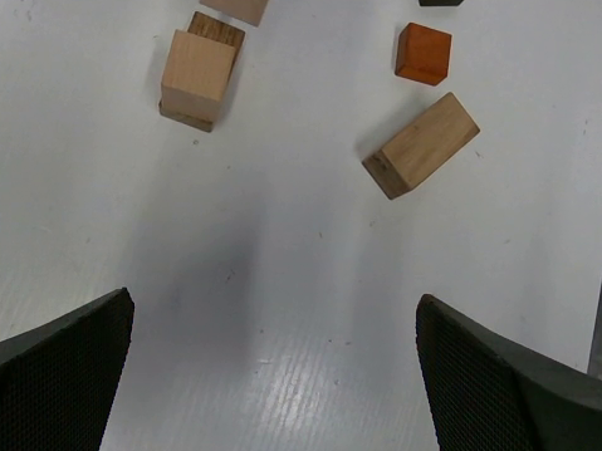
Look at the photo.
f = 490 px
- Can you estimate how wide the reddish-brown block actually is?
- 3.2 cm
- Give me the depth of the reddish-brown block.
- 30.1 cm
